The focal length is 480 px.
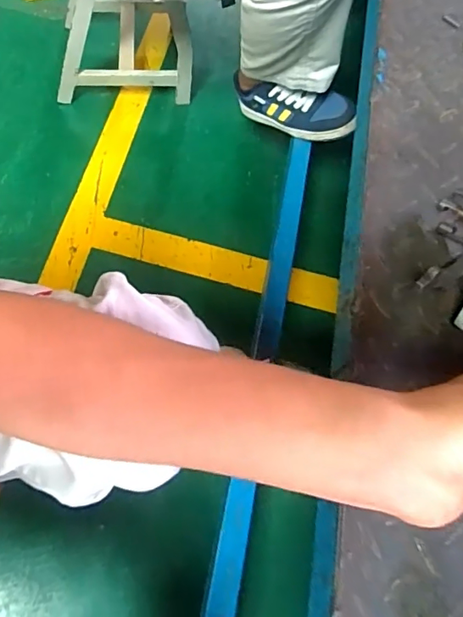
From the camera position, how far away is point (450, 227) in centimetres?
45.7

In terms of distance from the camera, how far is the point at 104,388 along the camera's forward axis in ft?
0.89

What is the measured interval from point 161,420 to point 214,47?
1372 mm

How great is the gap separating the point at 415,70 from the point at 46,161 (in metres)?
0.96

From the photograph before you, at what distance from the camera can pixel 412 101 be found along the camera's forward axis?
49.8 cm

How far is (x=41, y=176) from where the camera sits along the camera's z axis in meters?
1.16

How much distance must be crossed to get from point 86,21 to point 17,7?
0.58 m

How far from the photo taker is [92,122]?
4.038 feet

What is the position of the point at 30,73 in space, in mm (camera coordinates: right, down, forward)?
(-594, -694, 1233)

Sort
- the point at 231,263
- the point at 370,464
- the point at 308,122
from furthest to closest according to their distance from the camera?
1. the point at 231,263
2. the point at 308,122
3. the point at 370,464

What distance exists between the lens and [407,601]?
1.218 feet

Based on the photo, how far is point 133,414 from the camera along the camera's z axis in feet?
0.89

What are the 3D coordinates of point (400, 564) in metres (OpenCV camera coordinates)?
(0.100, 0.152, 0.377)

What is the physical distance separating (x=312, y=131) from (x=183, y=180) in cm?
40.2

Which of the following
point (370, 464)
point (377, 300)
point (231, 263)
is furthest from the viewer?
point (231, 263)

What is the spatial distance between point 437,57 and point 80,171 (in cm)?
91.1

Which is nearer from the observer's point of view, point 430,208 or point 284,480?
point 284,480

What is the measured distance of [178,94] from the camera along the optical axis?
4.110 ft

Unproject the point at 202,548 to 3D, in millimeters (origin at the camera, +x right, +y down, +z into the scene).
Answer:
(-69, 410, 995)

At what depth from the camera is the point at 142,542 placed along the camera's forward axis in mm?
1002

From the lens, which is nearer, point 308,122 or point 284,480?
point 284,480

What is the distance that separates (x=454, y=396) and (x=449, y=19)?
1.588 ft

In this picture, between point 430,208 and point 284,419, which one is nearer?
point 284,419
